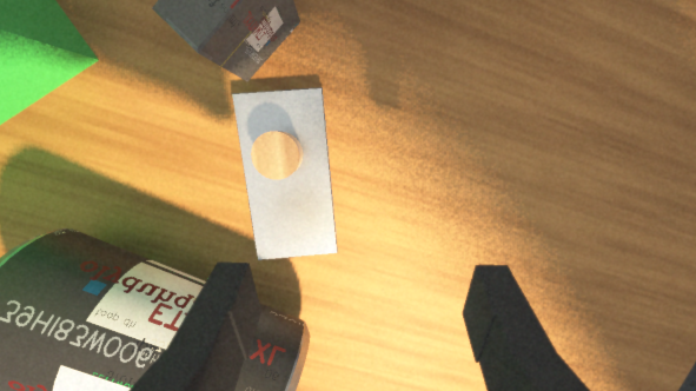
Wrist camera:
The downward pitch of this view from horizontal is 80°.
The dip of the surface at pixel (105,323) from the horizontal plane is 42°.
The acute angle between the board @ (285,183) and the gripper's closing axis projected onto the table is 85°.
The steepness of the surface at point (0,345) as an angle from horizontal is 10°.
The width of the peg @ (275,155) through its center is 2.0 cm.
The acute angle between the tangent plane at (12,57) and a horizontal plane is 90°.
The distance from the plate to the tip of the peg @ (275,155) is 1.6 cm.
